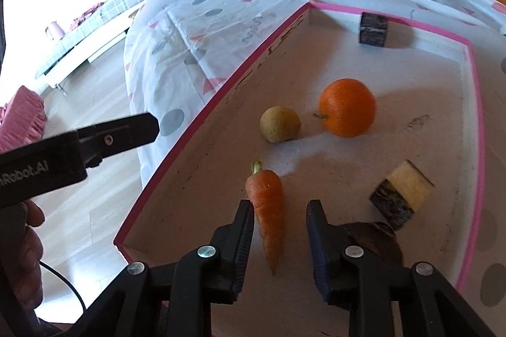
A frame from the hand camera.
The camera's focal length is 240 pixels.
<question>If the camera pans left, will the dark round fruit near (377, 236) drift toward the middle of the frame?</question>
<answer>No</answer>
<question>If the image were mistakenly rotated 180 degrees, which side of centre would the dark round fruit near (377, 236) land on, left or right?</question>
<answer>Left</answer>
